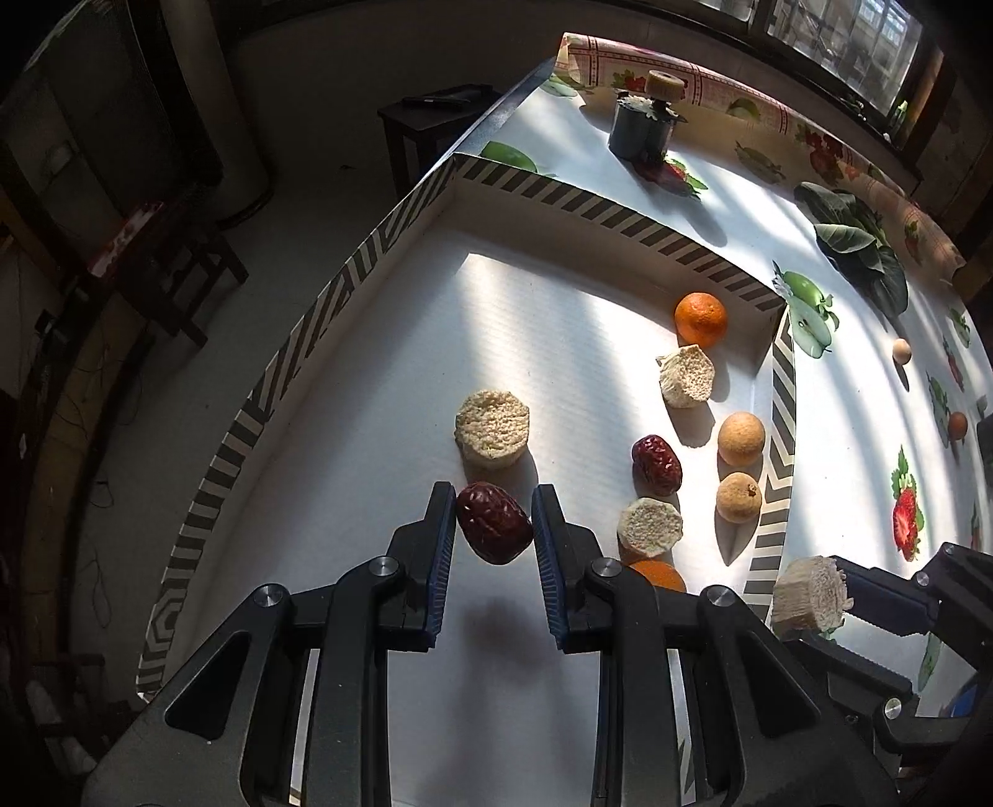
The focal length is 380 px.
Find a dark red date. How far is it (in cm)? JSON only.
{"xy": [494, 525], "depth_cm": 11.2}
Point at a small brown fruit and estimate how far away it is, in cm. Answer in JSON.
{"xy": [739, 497], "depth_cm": 14.1}
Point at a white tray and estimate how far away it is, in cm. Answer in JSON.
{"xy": [508, 279], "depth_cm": 19.9}
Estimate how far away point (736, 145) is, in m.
0.327
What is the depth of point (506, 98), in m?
0.328
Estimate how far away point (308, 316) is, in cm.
14.0
